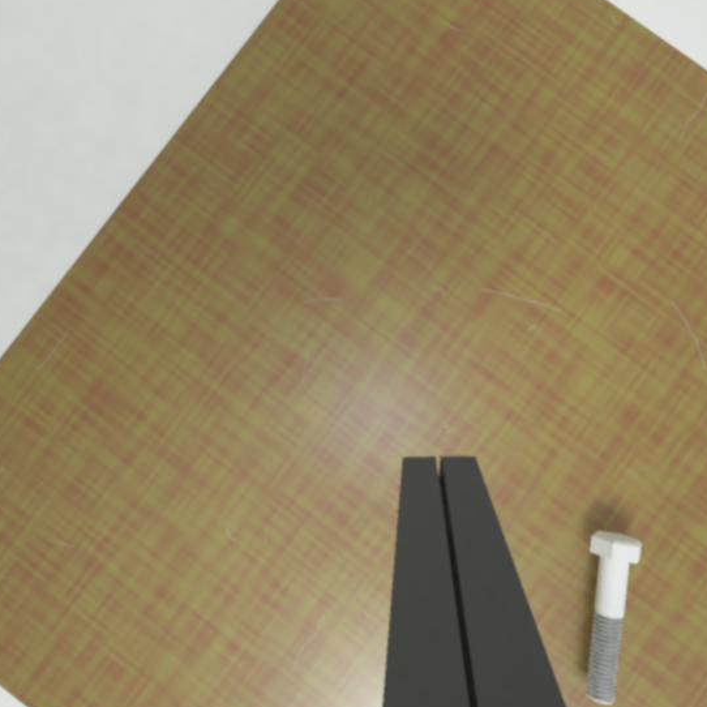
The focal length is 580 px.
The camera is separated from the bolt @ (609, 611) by 206 mm.
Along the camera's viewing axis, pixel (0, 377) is 226 mm out.
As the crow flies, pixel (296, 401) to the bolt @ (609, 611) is 135 mm.
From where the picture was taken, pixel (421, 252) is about 226 mm away.
